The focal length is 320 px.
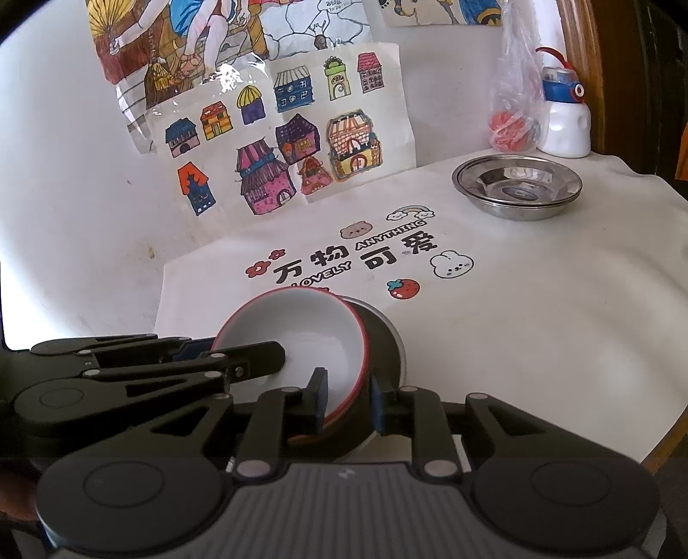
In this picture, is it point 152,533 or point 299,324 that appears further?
point 299,324

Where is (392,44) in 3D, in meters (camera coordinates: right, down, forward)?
(0.065, -0.364, 0.346)

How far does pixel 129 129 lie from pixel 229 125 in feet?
0.495

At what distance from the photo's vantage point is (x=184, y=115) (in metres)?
0.341

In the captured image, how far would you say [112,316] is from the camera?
47.2cm

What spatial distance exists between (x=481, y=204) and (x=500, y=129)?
0.738ft

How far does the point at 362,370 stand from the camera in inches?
5.35

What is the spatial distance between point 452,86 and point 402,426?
530 millimetres

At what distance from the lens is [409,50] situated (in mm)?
369

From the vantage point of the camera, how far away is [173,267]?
1.417ft

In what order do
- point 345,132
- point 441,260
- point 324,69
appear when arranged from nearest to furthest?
point 441,260, point 324,69, point 345,132

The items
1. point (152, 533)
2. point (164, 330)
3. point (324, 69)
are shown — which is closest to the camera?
point (152, 533)

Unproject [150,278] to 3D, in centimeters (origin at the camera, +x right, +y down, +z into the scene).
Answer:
(-33.2, -3.4, 46.1)

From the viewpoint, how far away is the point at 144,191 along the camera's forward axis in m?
0.381

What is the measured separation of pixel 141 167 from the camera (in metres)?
0.359

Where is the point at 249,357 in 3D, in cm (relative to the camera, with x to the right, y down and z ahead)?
(-4.7, 2.8, 14.7)

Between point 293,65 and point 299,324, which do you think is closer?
point 299,324

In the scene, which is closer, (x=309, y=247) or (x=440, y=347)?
(x=440, y=347)

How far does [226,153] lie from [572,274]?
447mm

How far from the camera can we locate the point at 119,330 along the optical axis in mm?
492

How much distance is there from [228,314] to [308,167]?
253 millimetres

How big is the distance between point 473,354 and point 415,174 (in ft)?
1.136

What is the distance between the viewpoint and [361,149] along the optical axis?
44.6cm
